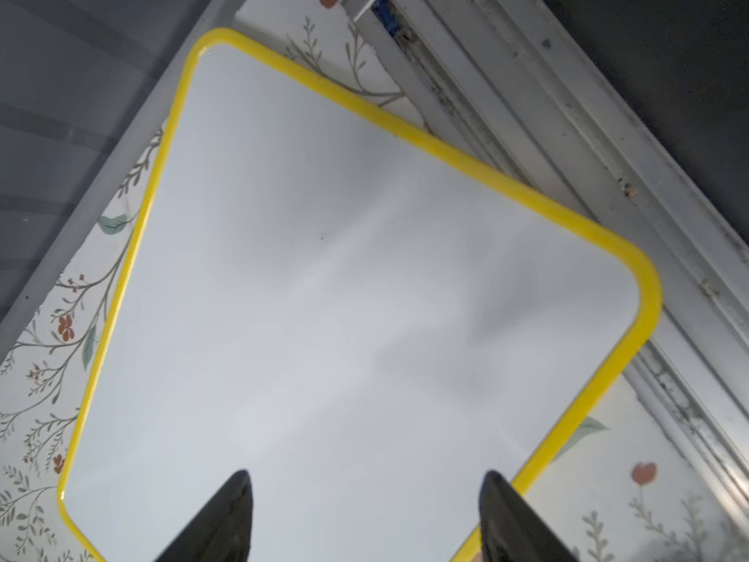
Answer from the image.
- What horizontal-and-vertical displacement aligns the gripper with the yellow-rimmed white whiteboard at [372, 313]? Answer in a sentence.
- I'd say 0 mm right and 21 mm up.
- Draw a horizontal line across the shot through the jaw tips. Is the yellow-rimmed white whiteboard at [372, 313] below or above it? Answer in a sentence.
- The yellow-rimmed white whiteboard at [372, 313] appears above the jaw tips in the shot.
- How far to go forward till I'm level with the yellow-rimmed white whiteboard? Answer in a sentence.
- The yellow-rimmed white whiteboard is 59 mm ahead.
